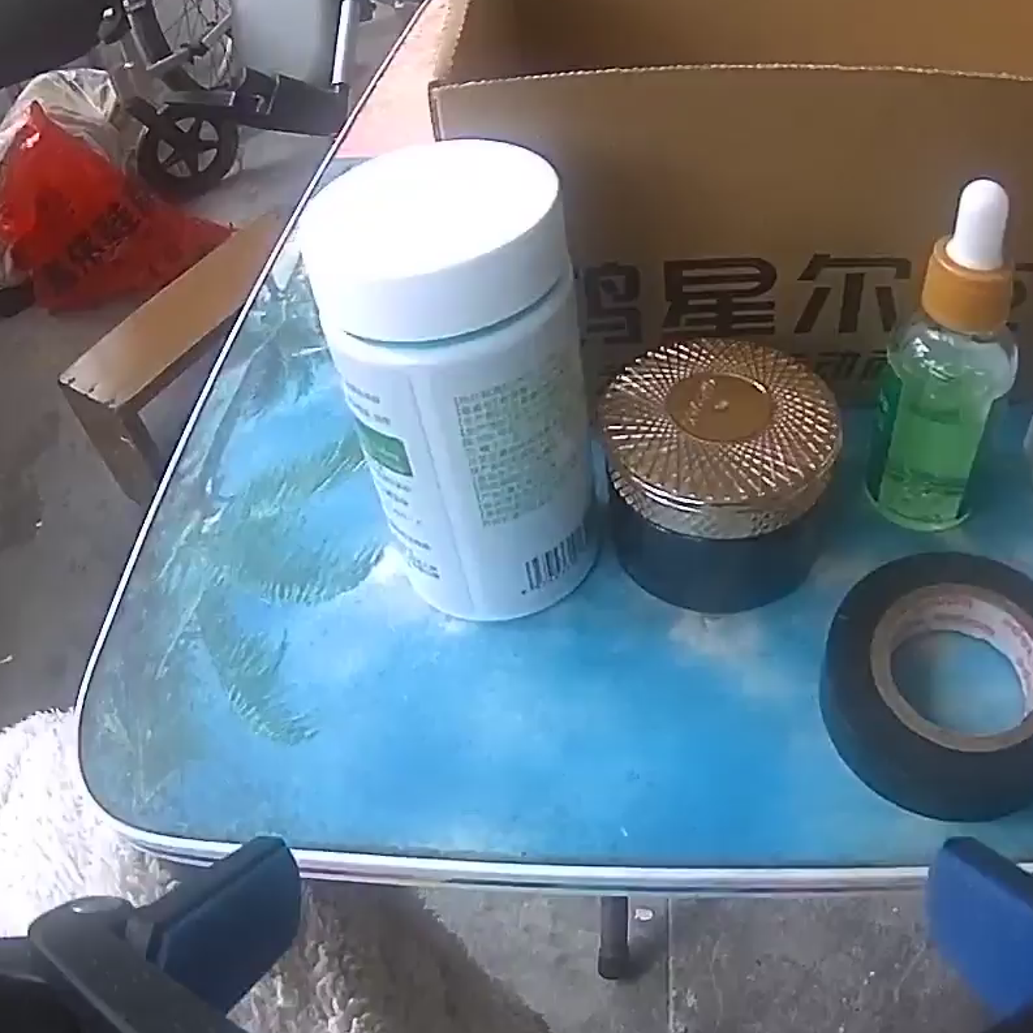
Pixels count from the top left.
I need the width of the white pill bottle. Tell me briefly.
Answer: The white pill bottle: about 4.9 cm.
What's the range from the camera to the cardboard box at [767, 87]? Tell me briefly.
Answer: Estimated at 19.5 cm.
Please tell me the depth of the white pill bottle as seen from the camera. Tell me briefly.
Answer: Estimated at 16.5 cm.
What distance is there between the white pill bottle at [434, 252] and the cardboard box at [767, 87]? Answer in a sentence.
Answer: That's roughly 9.1 cm.
